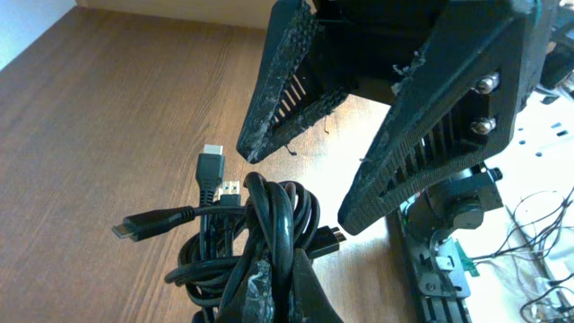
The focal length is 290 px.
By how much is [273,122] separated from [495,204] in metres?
0.289

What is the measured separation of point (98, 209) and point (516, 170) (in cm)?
51.7

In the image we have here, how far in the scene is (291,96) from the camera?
0.481 ft

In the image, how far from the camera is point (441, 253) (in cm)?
38.9

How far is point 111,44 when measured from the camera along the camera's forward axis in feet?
2.168

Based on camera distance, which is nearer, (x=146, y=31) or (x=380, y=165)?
(x=380, y=165)

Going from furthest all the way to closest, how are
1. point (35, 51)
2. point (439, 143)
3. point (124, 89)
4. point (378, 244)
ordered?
point (35, 51)
point (124, 89)
point (378, 244)
point (439, 143)

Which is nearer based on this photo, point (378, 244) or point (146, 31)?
point (378, 244)

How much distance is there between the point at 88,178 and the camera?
43.9 cm

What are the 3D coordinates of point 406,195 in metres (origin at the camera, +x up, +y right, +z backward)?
(-0.013, 0.045, -0.111)

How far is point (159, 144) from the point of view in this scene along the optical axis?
49.6 cm

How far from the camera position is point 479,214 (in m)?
0.314

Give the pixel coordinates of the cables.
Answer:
(281, 231)

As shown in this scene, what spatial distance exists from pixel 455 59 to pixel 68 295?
1.447 feet

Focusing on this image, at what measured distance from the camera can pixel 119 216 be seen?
0.407 metres

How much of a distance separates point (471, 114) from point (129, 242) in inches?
16.28

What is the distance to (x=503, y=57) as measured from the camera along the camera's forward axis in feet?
0.277

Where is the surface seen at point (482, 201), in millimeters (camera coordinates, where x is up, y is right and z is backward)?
(-42, 210, -311)
